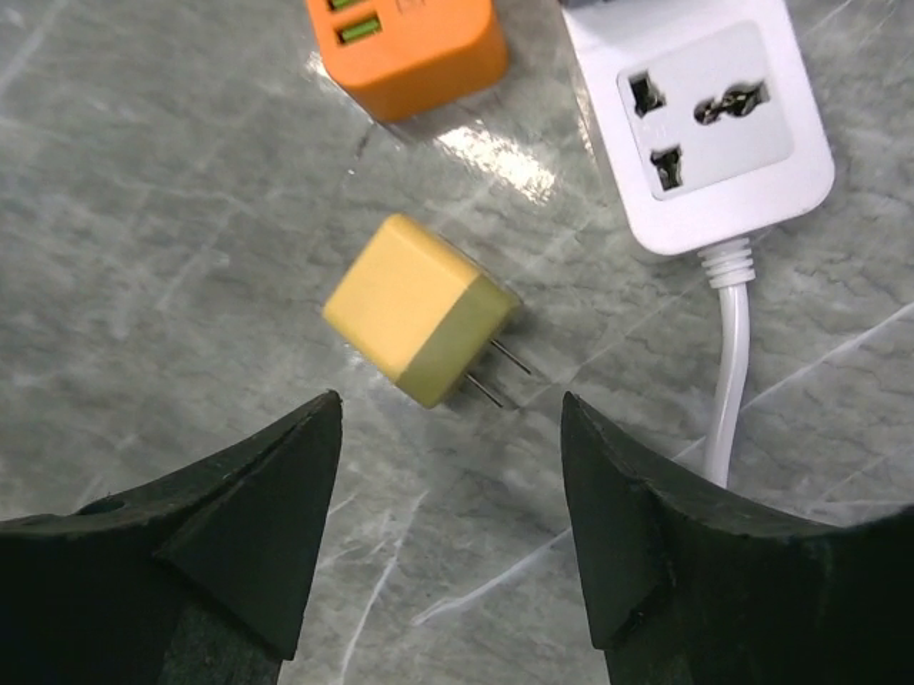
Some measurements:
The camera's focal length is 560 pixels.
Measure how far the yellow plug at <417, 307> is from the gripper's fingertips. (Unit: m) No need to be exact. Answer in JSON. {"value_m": 0.03}
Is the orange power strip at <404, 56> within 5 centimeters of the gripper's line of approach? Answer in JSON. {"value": false}
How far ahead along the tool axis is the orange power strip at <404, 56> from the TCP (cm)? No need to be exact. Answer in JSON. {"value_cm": 7}
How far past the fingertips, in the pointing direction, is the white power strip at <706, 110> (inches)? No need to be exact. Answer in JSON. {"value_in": 2}
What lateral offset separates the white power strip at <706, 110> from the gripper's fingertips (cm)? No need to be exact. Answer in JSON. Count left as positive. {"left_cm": -6}
